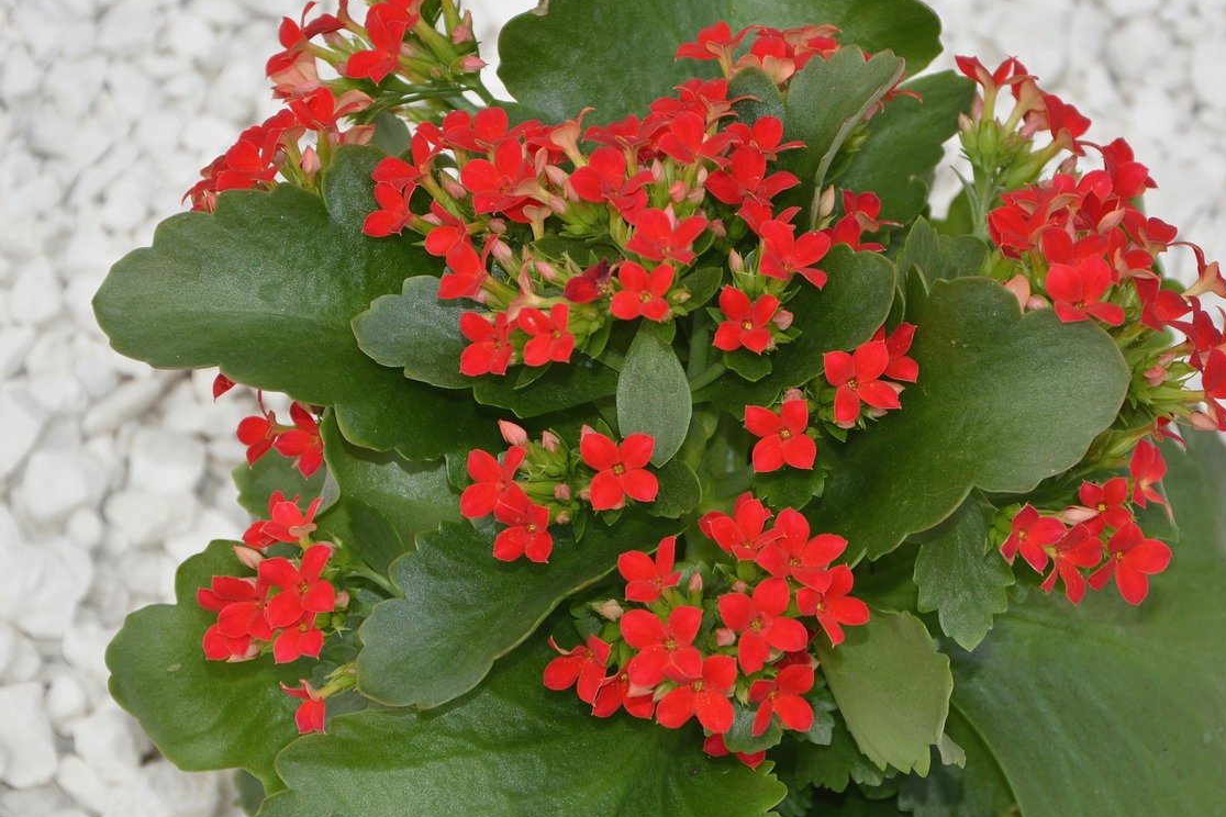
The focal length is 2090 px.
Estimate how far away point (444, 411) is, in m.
0.436
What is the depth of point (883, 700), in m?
0.405
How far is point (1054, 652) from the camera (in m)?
0.471
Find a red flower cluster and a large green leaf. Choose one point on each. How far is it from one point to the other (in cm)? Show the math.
Red flower cluster: at (717, 629), depth ≈ 39.6 cm
Large green leaf: at (285, 306), depth ≈ 43.1 cm
Difference in the image plane ≈ 10.9 cm
Depth difference = 43.1 - 39.6 = 3.5 cm
Distance = √(difference in the image plane² + depth difference²) = √(10.9² + 3.5²) = 11.4 cm
